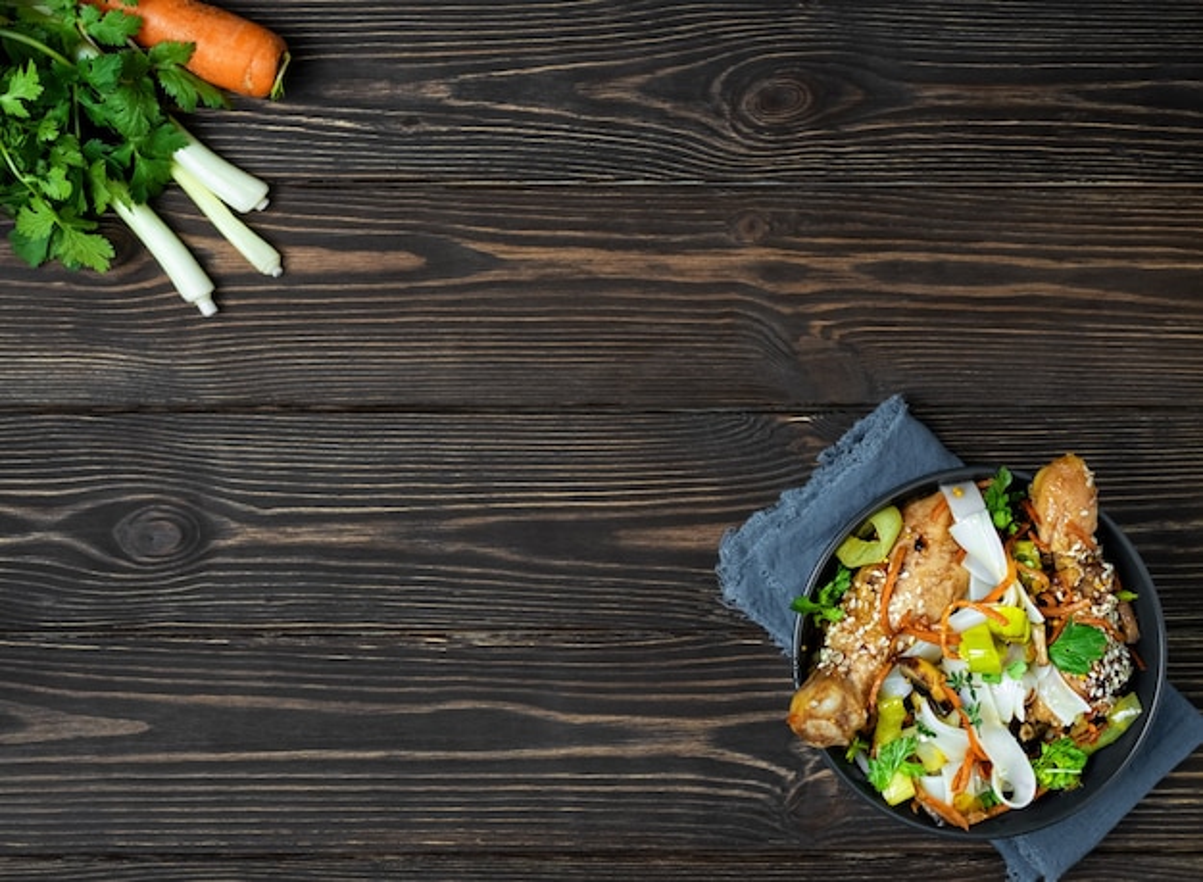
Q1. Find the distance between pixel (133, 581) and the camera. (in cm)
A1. About 105.3 centimeters.

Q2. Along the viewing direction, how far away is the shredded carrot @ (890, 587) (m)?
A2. Estimated at 0.957 meters.

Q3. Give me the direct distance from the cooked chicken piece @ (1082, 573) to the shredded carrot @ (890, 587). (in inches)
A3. approx 3.5 inches

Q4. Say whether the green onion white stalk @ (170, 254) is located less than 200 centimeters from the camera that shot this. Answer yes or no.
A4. yes

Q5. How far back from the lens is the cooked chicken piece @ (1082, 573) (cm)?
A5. Around 94.6 centimeters.

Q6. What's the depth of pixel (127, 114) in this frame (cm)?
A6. It's about 100.7 centimeters away.

